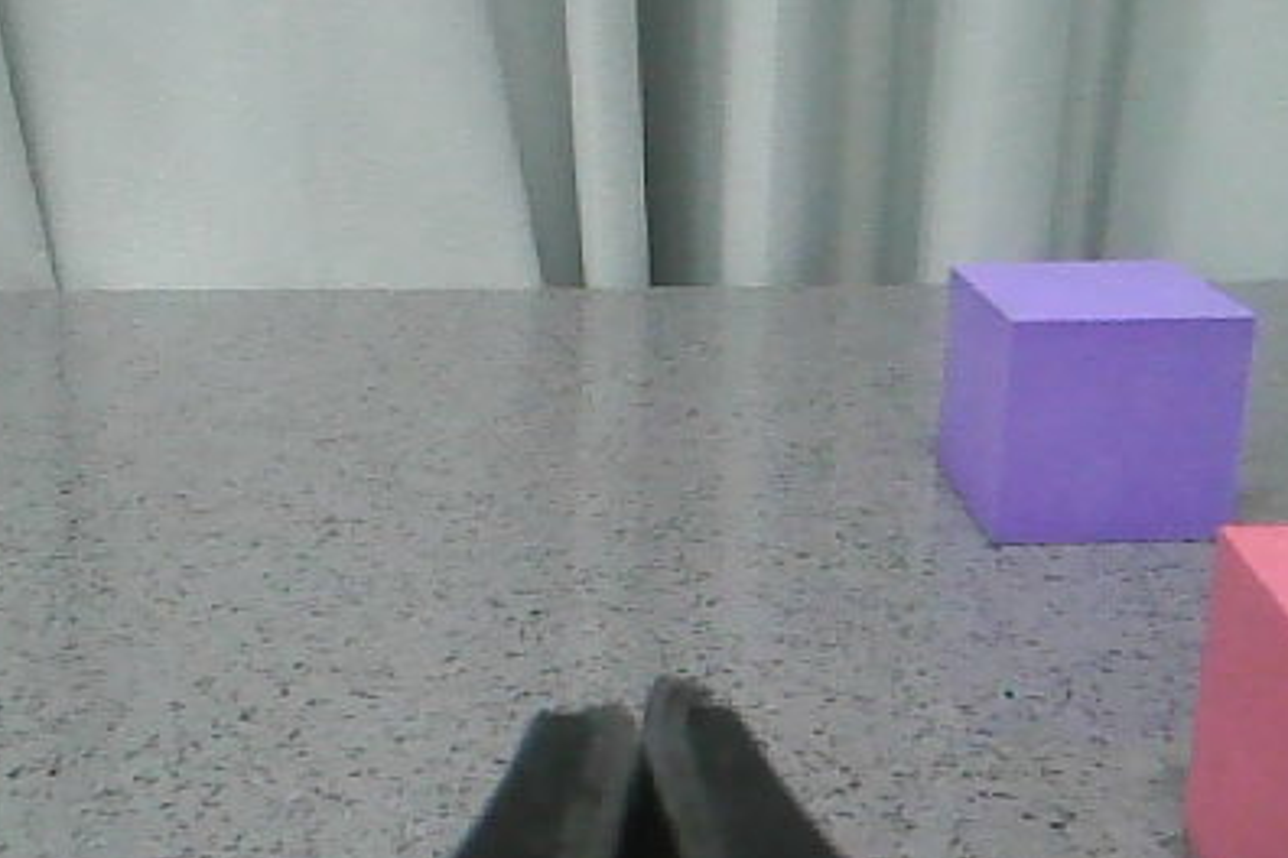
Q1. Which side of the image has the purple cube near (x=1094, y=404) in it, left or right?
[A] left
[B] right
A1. B

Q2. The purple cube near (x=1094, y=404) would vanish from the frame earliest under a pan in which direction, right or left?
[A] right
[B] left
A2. B

